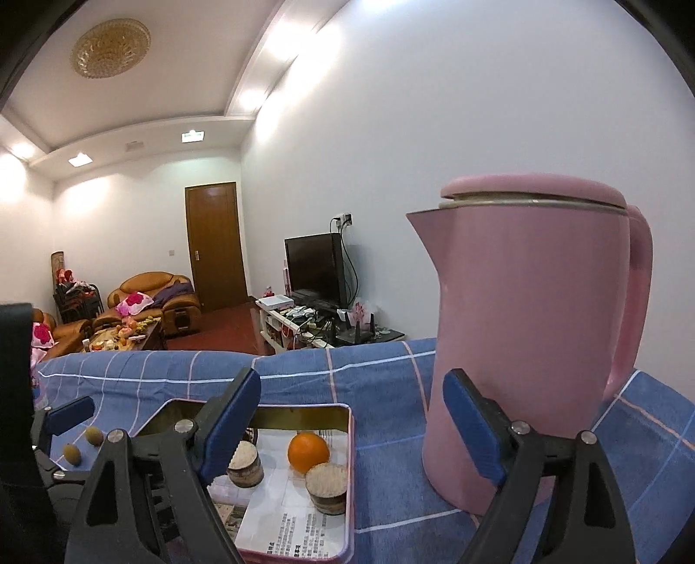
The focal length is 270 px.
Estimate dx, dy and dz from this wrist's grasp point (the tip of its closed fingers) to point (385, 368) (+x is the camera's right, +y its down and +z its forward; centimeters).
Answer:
(3.6, 3.6, 14.3)

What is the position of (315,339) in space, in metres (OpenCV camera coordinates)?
(-0.184, 0.213, 1.387)

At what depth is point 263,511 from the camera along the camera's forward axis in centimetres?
14.8

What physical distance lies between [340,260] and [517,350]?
143.8 centimetres

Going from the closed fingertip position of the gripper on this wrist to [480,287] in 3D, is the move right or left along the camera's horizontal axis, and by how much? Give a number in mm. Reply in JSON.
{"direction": "right", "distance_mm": 59}

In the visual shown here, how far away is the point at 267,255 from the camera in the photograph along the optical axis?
10.345 ft

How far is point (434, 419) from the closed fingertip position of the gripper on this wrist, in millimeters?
92

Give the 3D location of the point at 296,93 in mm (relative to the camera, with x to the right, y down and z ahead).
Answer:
(-494, -1888, 1881)

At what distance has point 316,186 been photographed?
73.79 inches

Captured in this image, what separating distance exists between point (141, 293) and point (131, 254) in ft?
2.502

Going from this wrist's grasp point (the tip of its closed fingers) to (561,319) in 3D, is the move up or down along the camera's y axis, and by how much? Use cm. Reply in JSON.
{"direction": "up", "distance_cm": 2.8}

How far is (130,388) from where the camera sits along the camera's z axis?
25.7 cm

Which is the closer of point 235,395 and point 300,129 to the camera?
point 235,395

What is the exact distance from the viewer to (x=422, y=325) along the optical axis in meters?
1.259

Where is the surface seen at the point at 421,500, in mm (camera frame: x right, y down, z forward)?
(54, 152, 155)

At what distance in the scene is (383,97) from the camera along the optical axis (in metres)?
1.117

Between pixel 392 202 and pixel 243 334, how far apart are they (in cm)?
236.2

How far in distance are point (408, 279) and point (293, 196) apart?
1.494 metres

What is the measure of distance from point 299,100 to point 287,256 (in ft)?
4.716

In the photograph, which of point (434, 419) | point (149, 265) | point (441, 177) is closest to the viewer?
point (434, 419)

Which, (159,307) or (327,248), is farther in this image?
(159,307)

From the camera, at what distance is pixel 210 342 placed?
2.672m

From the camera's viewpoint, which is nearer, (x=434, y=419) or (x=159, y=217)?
(x=434, y=419)

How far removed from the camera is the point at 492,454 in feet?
0.216

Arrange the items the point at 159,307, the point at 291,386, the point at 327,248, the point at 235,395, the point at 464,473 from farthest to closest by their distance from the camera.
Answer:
the point at 159,307 > the point at 327,248 > the point at 291,386 > the point at 464,473 > the point at 235,395

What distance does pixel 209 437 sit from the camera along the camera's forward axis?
6.9cm

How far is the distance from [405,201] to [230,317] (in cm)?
322.1
